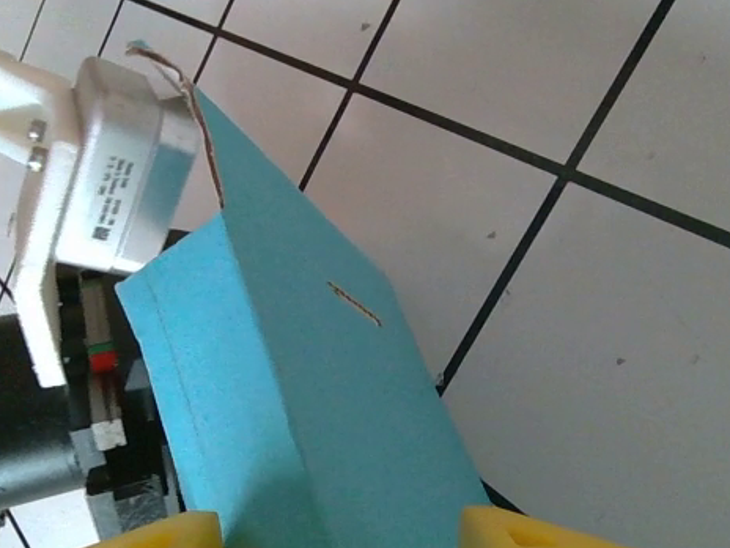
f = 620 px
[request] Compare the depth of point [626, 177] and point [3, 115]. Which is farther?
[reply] point [626, 177]
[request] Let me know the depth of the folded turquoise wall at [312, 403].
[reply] about 3.9 inches
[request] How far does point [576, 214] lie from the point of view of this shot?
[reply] about 7.9 inches
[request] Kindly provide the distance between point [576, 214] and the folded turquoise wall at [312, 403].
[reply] about 5.2 inches
